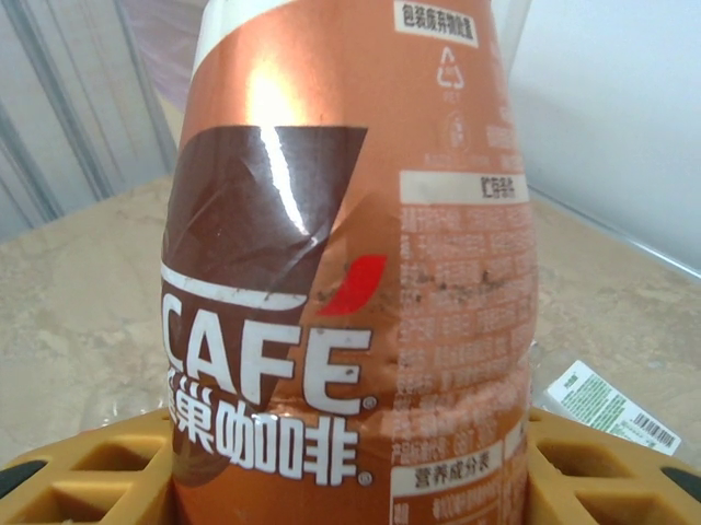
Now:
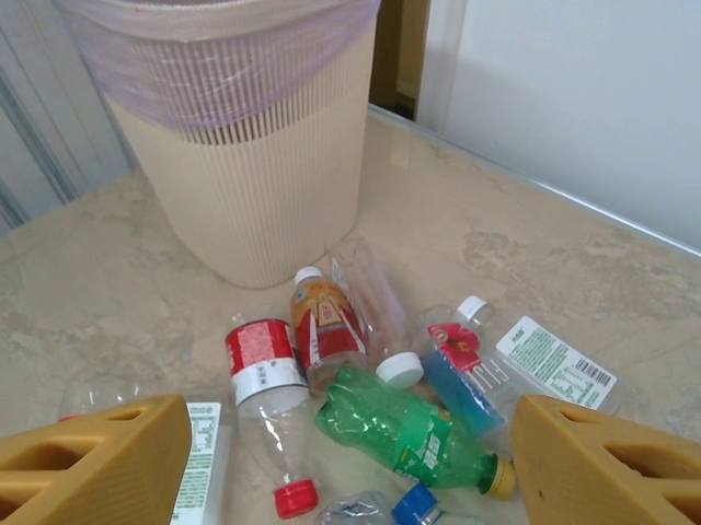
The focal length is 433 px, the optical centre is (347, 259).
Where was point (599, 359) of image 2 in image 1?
[657, 414]
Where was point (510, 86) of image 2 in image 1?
[562, 115]
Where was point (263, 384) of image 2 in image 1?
hidden
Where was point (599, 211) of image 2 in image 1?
[651, 252]
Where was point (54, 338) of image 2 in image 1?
[81, 340]
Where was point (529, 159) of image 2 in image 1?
[574, 190]
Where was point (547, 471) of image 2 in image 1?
on the gripper
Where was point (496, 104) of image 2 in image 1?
[544, 132]
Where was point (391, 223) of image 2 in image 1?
hidden
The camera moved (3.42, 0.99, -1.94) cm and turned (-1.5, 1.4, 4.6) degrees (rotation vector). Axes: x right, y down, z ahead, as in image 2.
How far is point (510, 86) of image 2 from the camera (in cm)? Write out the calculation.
Match in image 1: (562, 115)
Lens distortion: small
Corrected for the turn = (562, 115) rotated by (1.5, -1.4, -4.6) degrees = (538, 88)
Disparity in x = 538 - 510 = 28 px
Pixels from centre = 538 - 347 = 191 px
Depth = (focal length * move right - pixels from centre * move ahead) / disparity = (433 * 3.42 - 191 * (-1.94)) / 28 = (1480.86 - (-370.54)) / 28 = 1851.4 / 28 = 66.1 cm
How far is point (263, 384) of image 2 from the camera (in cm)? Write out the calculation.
Match in image 1: hidden, so can't triangulate
Estimated depth ~ 34.8 cm
